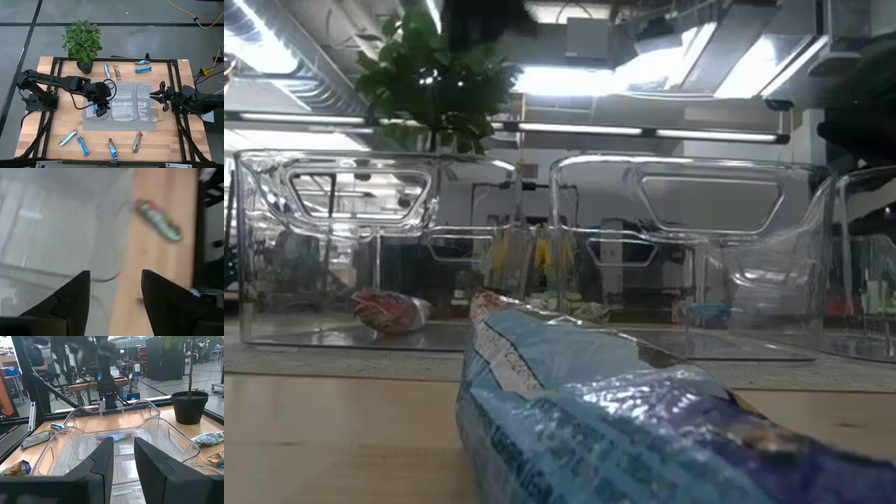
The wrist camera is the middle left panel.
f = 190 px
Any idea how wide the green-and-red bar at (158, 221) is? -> around 4 cm
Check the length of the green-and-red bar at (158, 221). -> around 13 cm
